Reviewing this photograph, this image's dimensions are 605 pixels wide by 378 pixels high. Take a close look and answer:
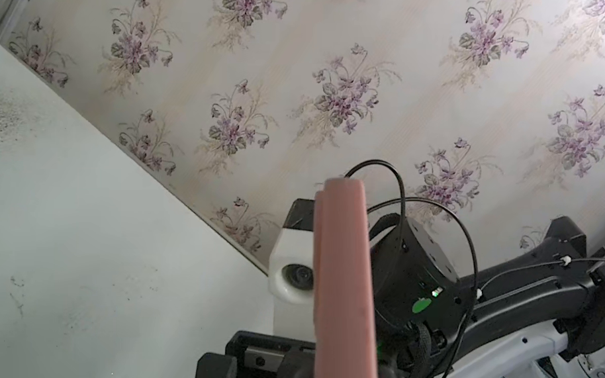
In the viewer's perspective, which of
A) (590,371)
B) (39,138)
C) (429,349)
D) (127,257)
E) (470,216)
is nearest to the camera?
(429,349)

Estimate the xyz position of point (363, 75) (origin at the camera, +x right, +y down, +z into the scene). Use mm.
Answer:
(105, -182, 734)

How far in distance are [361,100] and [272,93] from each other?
6.14 inches

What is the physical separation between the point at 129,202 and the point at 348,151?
1.166ft

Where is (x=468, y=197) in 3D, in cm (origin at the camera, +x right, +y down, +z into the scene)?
(29.6, 1.2, 76.9)

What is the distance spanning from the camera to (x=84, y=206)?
631 mm

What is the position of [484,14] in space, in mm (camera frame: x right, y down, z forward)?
(291, -262, 664)

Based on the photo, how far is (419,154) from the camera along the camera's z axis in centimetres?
76.1

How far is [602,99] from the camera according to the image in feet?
2.189

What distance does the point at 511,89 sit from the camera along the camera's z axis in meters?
0.693

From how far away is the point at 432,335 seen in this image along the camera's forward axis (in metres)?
0.389

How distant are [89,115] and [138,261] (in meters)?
0.353

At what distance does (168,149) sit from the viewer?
0.844m

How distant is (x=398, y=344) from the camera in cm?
37.1

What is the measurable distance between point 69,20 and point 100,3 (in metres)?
0.064

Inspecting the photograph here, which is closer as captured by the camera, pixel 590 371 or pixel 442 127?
pixel 442 127

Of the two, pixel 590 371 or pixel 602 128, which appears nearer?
pixel 602 128

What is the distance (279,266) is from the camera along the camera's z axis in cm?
25.5

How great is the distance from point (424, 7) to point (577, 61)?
0.258 meters

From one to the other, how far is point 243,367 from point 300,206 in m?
0.099

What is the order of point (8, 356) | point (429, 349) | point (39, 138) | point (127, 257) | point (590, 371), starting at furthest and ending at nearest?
point (590, 371)
point (39, 138)
point (127, 257)
point (8, 356)
point (429, 349)

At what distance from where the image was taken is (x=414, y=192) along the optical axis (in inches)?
30.95

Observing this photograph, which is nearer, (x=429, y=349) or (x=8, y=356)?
(x=429, y=349)
